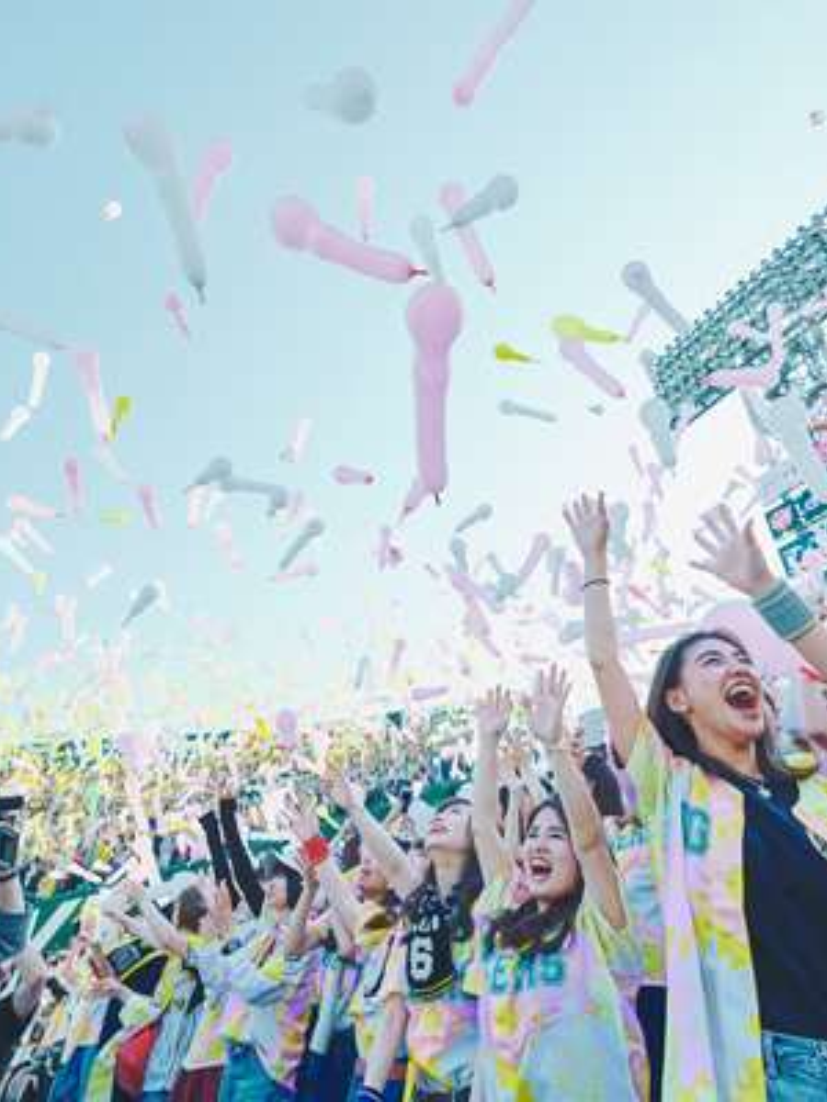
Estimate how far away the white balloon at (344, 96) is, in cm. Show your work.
Edge pixels: (302, 96), (377, 96)
True span ≈ 30.1 cm
Span in pixels = 377 - 302 = 75 px
Focal length ≈ 740 px
Depth = focal length × true span / span in pixels = 740 × 30.1 / 75 = 297.0 cm
